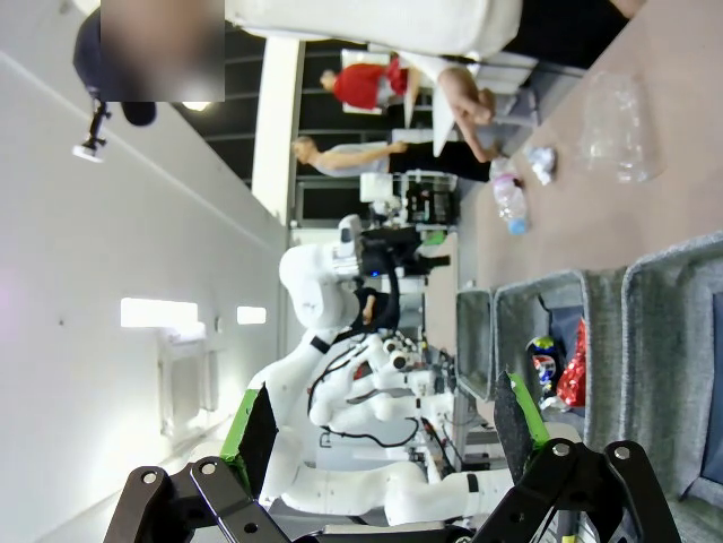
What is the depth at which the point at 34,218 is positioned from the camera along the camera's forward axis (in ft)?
4.769

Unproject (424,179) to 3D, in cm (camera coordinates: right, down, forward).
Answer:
(81.3, -128.1, 506.6)

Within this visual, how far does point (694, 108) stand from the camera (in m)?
0.267

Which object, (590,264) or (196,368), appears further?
(196,368)

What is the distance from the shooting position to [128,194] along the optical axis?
222.3 centimetres

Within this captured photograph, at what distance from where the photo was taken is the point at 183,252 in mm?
2995

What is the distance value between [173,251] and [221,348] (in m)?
1.222

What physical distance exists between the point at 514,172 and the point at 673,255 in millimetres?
603

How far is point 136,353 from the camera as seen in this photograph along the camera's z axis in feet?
7.533

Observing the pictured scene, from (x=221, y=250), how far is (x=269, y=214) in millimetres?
1777

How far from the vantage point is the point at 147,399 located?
2.370m

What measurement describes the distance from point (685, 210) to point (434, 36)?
1.653 ft

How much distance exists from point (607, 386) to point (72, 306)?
217.9 centimetres

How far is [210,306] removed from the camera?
3488mm

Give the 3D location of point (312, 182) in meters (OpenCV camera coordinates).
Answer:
(-0.713, -1.486, 6.110)

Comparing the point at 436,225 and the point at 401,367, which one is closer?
the point at 401,367

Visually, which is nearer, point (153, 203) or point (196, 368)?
point (153, 203)

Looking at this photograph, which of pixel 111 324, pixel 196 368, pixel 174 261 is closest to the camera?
pixel 111 324

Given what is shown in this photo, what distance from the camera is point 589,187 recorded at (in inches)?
19.65

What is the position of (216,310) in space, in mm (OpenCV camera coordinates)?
(-1306, 266, 3621)

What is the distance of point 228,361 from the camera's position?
3.847 meters

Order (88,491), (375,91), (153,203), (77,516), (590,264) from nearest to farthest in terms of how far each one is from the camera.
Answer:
(590,264), (77,516), (88,491), (153,203), (375,91)

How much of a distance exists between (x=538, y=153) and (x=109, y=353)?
2294 mm
